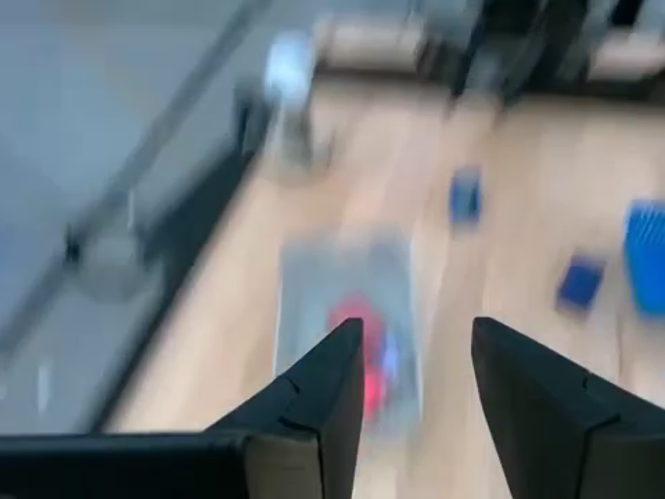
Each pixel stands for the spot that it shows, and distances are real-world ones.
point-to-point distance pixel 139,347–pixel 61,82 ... 2.6 meters.
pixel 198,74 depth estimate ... 2.4 meters.
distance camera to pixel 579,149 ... 0.6 meters.
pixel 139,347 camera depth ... 0.5 meters.
